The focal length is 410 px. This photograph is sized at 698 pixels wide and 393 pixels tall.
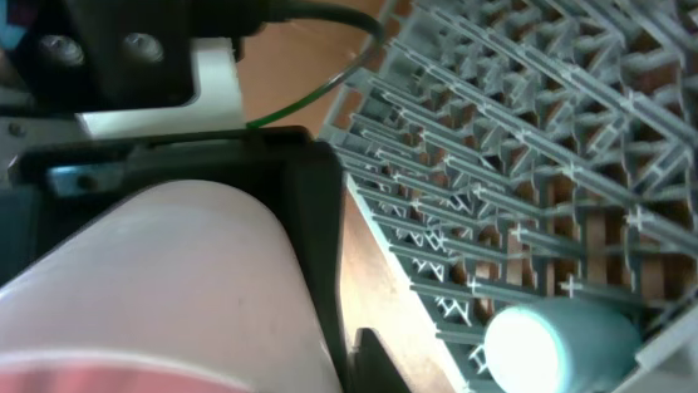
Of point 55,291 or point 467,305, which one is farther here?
point 467,305

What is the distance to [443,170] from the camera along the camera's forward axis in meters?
0.489

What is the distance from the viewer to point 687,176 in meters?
0.277

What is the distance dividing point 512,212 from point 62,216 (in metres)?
0.351

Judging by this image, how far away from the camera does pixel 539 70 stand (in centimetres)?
40.6

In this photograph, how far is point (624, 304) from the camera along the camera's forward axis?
0.940 ft

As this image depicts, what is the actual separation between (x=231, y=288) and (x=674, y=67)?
14.62 inches

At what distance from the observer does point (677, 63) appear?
309mm

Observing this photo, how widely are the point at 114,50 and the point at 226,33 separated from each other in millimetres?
32

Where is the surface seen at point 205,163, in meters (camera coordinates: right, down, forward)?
(-0.045, -0.010, 0.126)

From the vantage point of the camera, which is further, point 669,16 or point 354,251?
point 354,251

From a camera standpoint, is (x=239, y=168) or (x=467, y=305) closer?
(x=239, y=168)

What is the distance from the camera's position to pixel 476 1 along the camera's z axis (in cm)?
51.9

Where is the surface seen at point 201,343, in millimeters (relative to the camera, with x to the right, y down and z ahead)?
(-22, 22, 60)

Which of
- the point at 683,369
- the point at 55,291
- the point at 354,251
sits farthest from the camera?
the point at 354,251

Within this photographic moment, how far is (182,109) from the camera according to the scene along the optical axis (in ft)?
0.437

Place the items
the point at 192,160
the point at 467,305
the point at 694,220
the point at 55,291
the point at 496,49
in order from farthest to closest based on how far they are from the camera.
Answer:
the point at 496,49
the point at 467,305
the point at 694,220
the point at 192,160
the point at 55,291

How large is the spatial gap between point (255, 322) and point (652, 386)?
9.16 inches

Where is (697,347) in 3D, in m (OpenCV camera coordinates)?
(0.181, 0.078, 0.216)

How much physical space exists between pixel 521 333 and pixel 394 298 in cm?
28.4

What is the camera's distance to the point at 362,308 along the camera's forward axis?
582 mm

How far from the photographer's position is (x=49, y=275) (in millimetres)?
69

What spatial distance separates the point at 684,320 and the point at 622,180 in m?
0.156
